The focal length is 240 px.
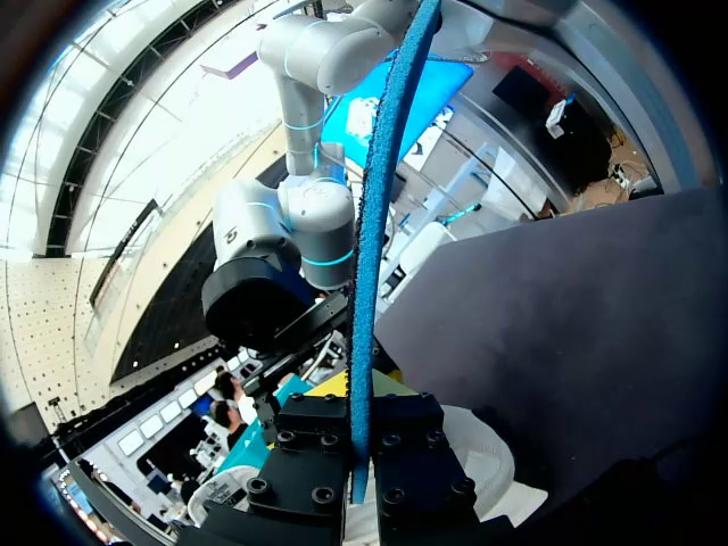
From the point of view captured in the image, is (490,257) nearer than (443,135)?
Yes

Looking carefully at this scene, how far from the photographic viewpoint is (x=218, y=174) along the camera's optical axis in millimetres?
4619

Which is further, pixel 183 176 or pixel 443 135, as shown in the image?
pixel 183 176

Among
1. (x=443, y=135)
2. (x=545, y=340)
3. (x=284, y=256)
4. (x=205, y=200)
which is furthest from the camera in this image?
(x=205, y=200)

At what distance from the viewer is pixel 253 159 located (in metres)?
4.931

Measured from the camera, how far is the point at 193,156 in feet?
12.844

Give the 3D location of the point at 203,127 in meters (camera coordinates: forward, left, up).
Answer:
(3.551, 3.401, 3.227)

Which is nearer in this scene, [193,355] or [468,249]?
[468,249]

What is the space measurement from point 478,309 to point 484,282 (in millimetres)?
68

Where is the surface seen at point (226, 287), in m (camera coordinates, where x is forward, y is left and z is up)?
(0.141, 0.089, -0.006)

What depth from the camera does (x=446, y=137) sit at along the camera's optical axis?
3.043 meters

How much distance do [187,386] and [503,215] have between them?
308.34 inches

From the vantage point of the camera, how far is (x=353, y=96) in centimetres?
128.3

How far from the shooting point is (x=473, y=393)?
0.225 m

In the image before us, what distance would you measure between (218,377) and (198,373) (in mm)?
6131

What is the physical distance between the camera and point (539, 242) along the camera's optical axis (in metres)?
0.290

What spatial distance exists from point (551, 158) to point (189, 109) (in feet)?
19.068

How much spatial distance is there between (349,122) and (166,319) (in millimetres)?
6591

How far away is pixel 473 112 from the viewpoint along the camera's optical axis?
122.8 cm

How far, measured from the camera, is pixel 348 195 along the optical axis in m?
0.333

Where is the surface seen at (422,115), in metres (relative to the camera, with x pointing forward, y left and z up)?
(1.213, -0.377, 1.014)

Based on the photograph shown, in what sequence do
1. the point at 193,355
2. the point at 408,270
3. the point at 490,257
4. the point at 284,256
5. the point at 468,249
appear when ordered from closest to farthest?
the point at 284,256, the point at 490,257, the point at 468,249, the point at 408,270, the point at 193,355

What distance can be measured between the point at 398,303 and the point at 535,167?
1455mm
